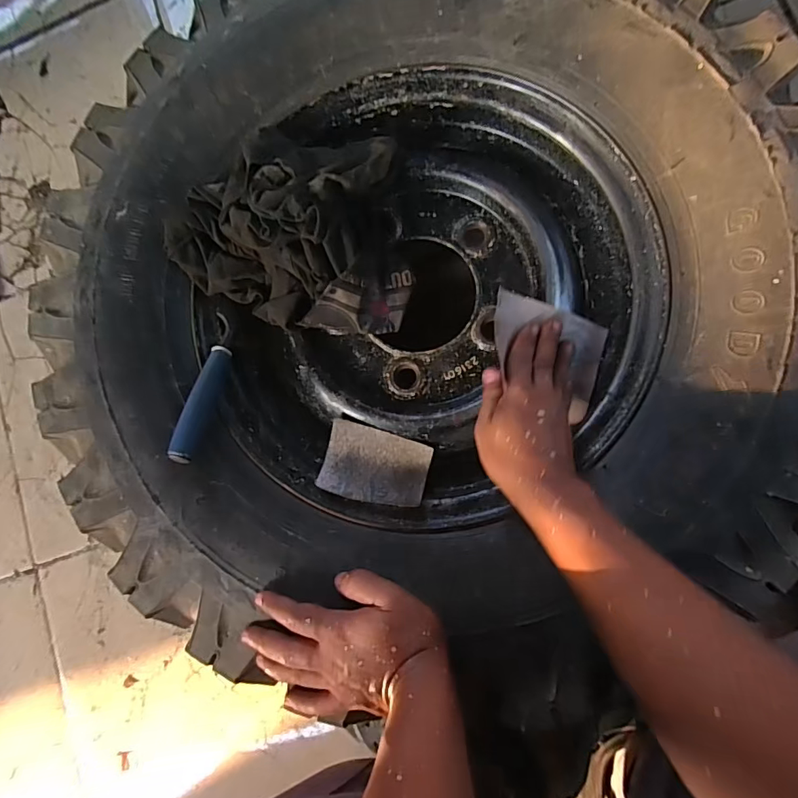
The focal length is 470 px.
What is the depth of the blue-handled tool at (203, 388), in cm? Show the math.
Edge pixels: (229, 323), (177, 463)
Real span across the view ≈ 13.6 cm
Span in pixels = √((229 - 177)² + (463 - 323)²) = 149 px
Distance = focal length × real span / span in pixels = 470 × 13.6 / 149 = 42.9 cm
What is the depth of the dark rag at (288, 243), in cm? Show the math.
Edge pixels: (165, 231), (399, 231)
Real span across the view ≈ 22.0 cm
Span in pixels = 399 - 165 = 234 px
Distance = focal length × real span / span in pixels = 470 × 22.0 / 234 = 44.2 cm
